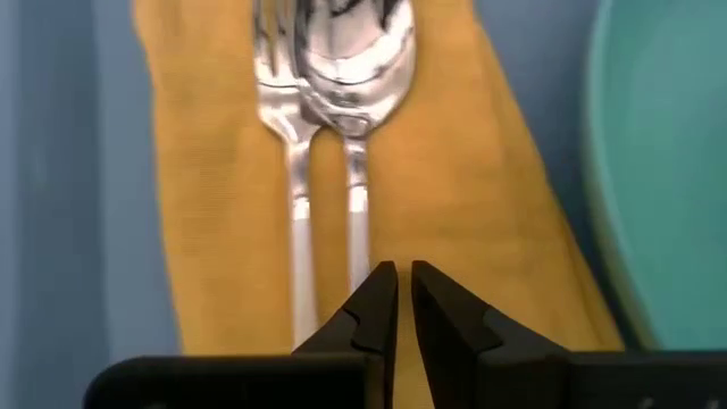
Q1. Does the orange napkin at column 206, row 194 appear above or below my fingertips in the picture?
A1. above

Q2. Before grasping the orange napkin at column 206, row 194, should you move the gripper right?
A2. no

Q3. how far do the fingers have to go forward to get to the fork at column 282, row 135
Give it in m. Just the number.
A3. 0.014

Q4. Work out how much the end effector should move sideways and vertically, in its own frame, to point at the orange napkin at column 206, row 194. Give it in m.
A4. 0.058 to the left; 0.022 up

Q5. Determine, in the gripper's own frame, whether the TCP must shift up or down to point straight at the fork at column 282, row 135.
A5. up

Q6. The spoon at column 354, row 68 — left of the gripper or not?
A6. yes

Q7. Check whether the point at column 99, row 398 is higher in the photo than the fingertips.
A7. no

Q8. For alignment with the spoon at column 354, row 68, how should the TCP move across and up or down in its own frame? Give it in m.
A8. 0.014 to the left; 0.057 up

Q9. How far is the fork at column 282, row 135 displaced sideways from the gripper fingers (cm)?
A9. 3.5 to the left

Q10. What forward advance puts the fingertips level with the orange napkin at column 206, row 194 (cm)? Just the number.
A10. 0.8

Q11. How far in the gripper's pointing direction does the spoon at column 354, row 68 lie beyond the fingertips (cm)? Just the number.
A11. 2.1

